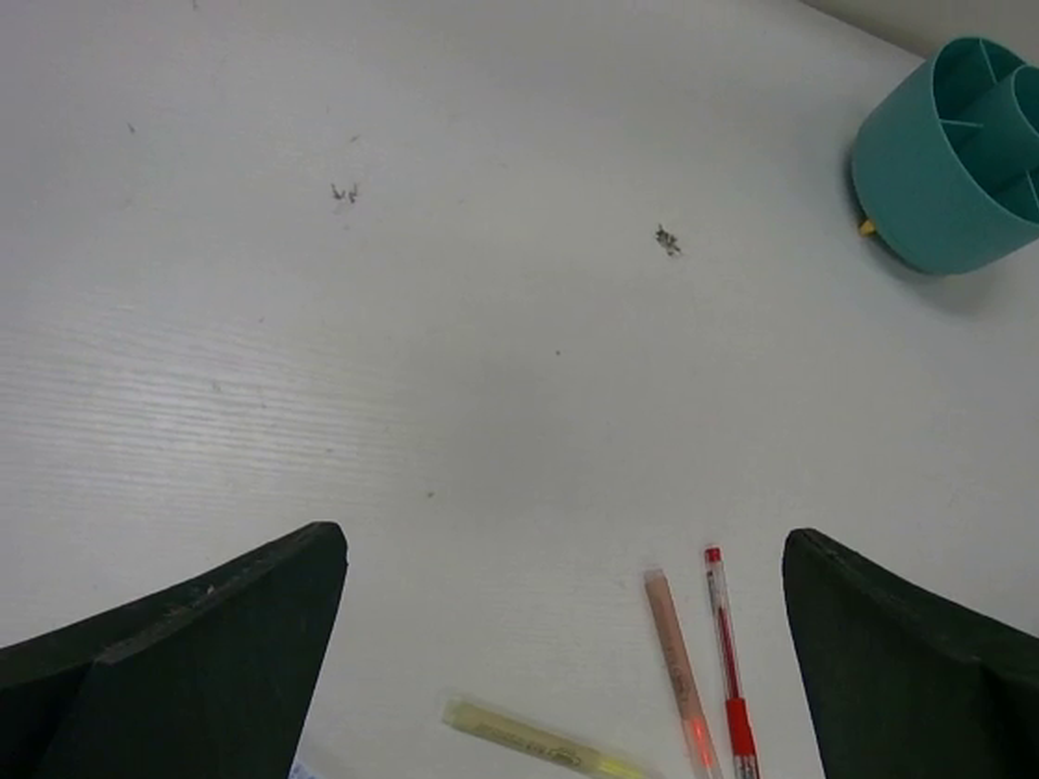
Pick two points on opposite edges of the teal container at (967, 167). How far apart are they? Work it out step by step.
True size ≈ 13.7 cm
Edges: (915, 71), (1020, 246)
Size in the image = √((1020 − 915)² + (246 − 71)²) = 204 px
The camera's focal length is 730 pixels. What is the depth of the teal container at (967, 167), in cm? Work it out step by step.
Depth = focal length × true size / size in the image = 730 × 13.7 / 204 = 49.0 cm
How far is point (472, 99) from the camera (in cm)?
43.6
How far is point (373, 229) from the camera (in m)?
0.39
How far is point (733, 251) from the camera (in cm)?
48.8
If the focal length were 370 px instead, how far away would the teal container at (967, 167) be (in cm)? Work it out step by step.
Depth = focal length × true size / size in the image = 370 × 13.7 / 204 = 24.8 cm
